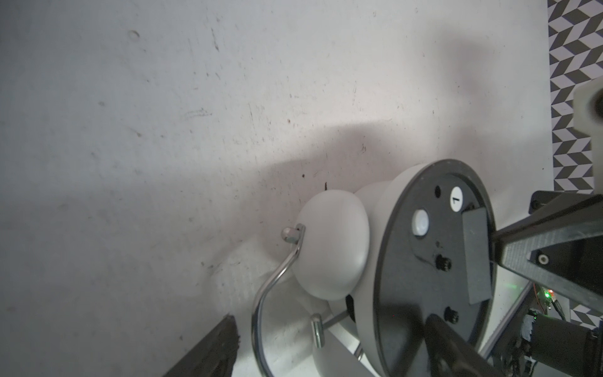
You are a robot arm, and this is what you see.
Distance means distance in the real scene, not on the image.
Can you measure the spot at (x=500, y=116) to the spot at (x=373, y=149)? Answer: I get 25.7 cm.
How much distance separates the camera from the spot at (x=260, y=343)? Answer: Roughly 10.1 cm.
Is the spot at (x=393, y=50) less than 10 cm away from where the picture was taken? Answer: No.
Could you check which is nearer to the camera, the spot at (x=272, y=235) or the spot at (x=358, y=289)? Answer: Looks like the spot at (x=358, y=289).
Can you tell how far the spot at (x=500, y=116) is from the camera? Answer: 28.9 cm, roughly.
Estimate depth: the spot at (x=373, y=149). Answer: The spot at (x=373, y=149) sits about 15.9 cm away.
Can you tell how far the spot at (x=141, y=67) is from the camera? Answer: The spot at (x=141, y=67) sits about 8.7 cm away.
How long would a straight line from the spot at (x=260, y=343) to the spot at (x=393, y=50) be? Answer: Around 21.3 cm, point to point.
